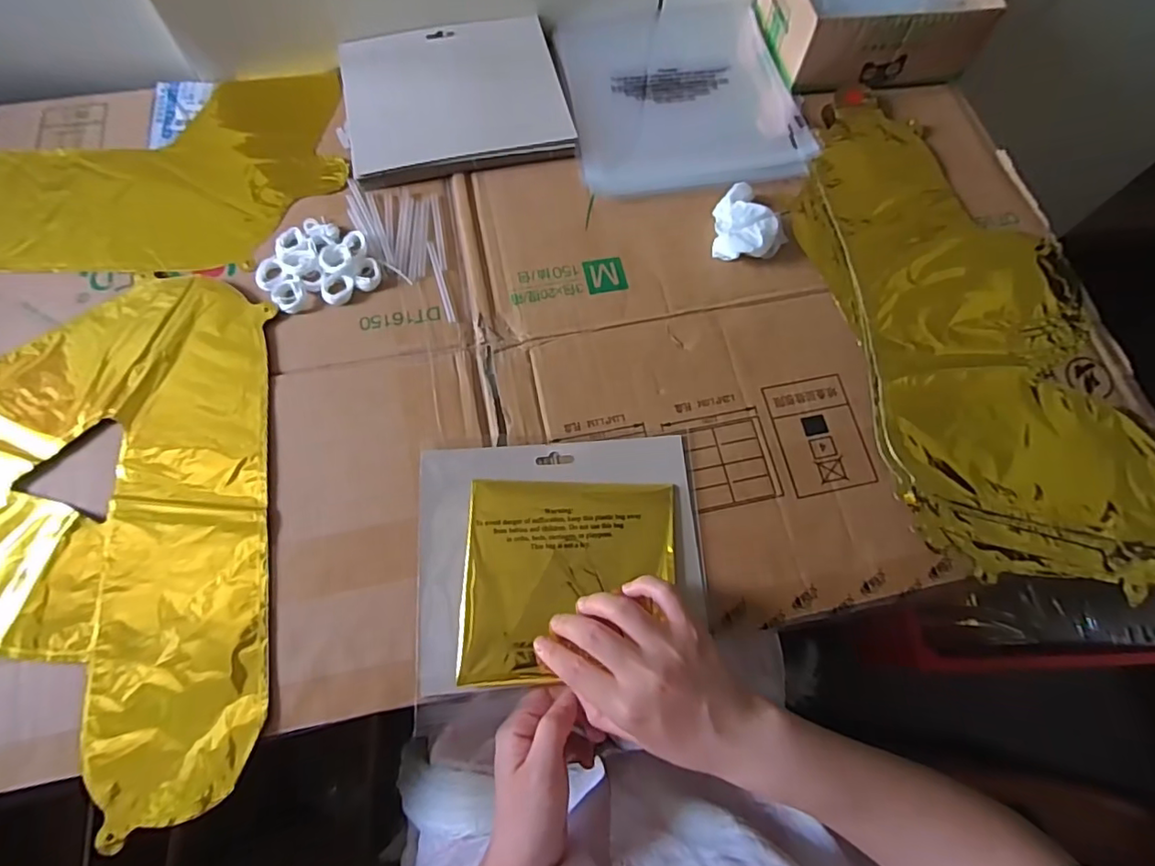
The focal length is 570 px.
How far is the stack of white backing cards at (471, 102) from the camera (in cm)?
52.4
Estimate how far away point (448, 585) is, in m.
0.396
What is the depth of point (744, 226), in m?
0.471
